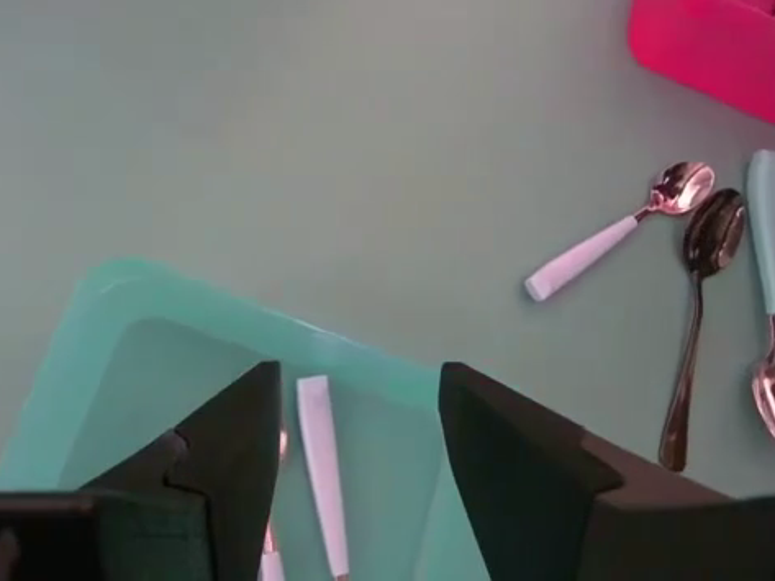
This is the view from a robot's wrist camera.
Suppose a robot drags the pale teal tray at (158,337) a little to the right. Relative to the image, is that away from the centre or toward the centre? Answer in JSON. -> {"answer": "toward the centre"}
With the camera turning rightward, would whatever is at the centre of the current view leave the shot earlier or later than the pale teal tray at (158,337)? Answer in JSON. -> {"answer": "later"}
